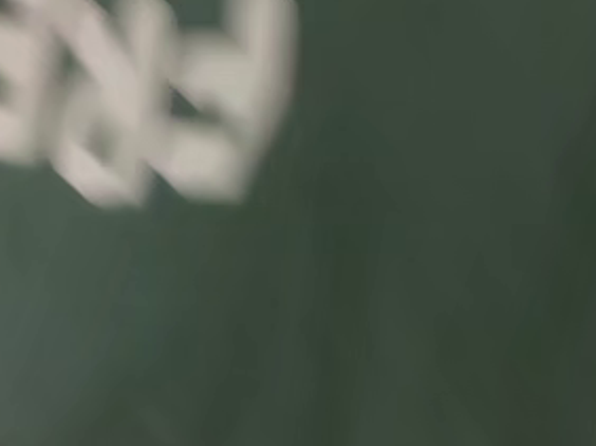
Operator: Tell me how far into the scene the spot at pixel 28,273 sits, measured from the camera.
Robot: Approx. 13.0 inches
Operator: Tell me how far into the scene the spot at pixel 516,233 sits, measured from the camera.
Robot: Approx. 9.9 inches
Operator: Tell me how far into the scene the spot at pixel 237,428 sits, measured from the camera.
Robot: Approx. 11.3 inches
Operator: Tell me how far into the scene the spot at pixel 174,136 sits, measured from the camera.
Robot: Approx. 12.0 inches
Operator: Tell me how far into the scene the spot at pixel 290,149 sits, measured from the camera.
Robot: Approx. 11.1 inches
